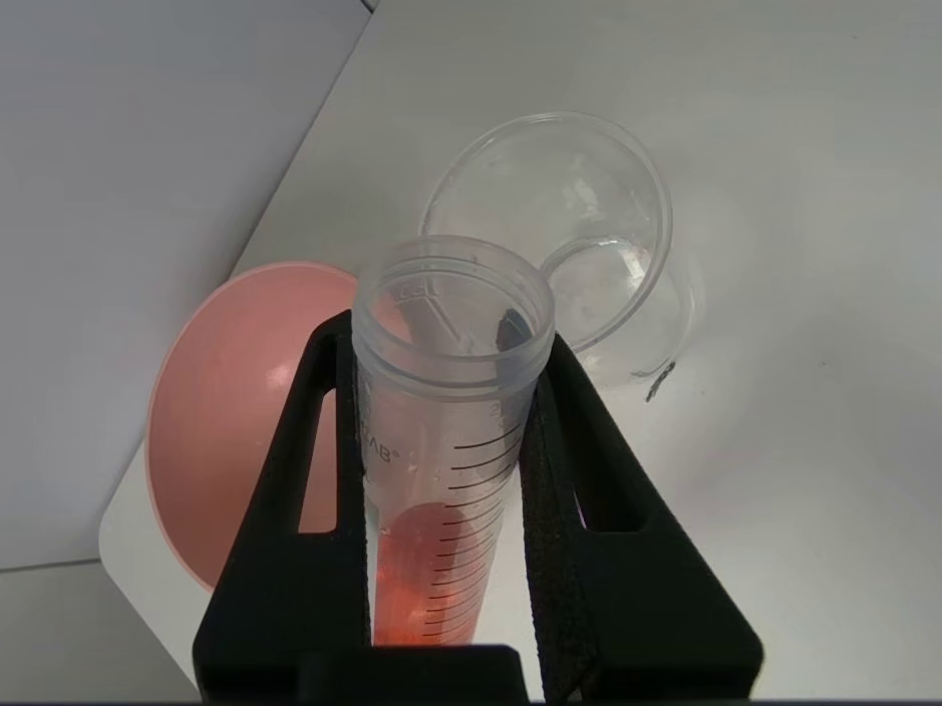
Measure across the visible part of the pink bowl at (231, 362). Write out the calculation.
Actual size ≈ 13.7 cm
Edges: (162, 530), (290, 263)
Size in pixels = √((290 − 162)² + (530 − 263)²) = 296 px
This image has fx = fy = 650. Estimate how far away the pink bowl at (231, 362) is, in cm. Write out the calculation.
Distance from the camera = focal length × actual size / size in pixels = 650 × 13.7 / 296 = 30.1 cm
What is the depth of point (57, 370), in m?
0.350
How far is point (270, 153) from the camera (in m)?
0.385
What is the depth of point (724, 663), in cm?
6.2
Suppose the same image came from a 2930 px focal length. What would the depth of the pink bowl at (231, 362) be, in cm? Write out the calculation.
Distance from the camera = focal length × actual size / size in pixels = 2930 × 13.7 / 296 = 135.6 cm
